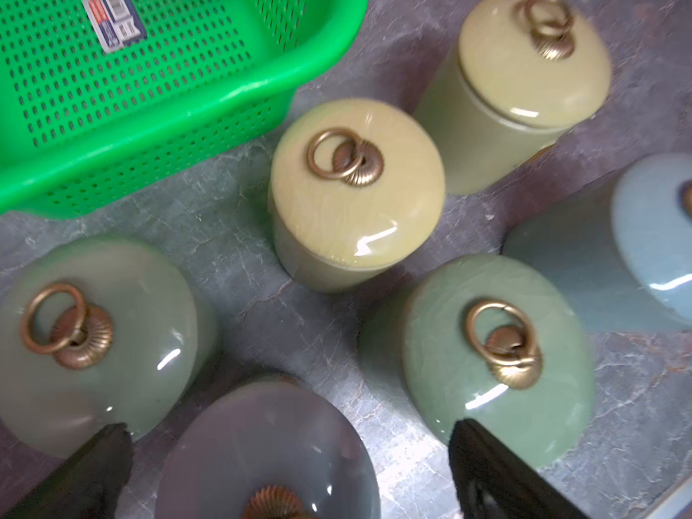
How far would I have to move to get from the grey canister seen at (266, 458) to the green canister seen at (482, 360) in a straight line (m)? Answer: 0.086 m
i need the depth for the green canister seen at (482, 360)
Answer in m. Answer: 0.138 m
Are the camera and the grey canister seen at (266, 458) separated by more than 0.13 m? (yes/no) Answer: no
For my depth test, please say which of the grey-green canister seen at (95, 345) and the pale blue canister seen at (663, 247) is the farther object. Answer: the pale blue canister
How far is pixel (40, 462) from where the picture was taken (m)? Answer: 0.168 m
Distance of pixel (252, 161) from camera < 0.5 m? (yes/no) Answer: yes
